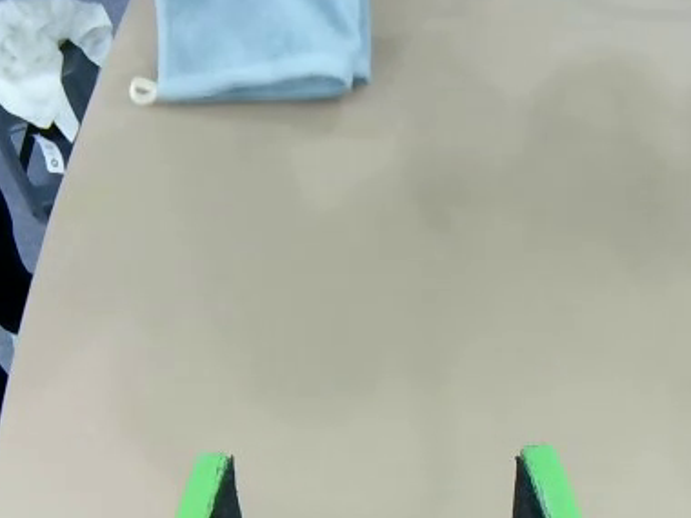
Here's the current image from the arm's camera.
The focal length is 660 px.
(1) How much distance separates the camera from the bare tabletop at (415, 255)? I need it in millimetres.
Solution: 446
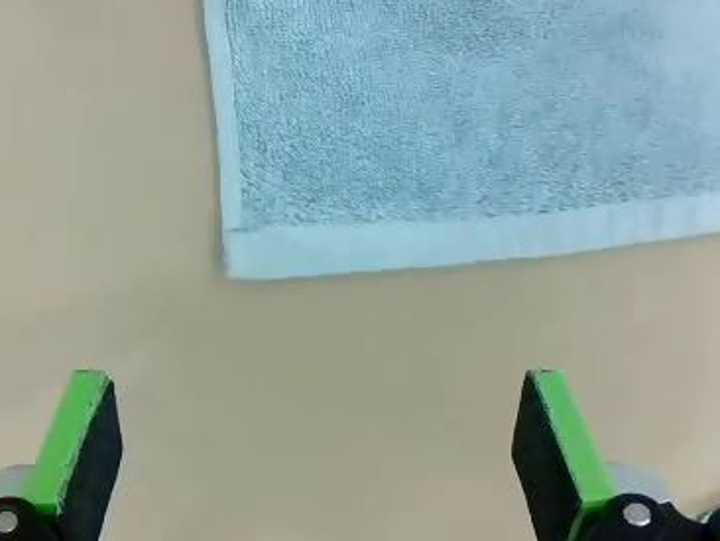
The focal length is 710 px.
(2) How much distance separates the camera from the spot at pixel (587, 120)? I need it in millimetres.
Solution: 249
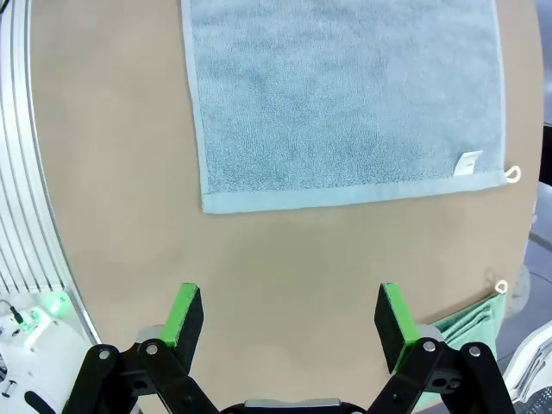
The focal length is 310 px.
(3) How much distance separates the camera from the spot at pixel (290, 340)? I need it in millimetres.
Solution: 346
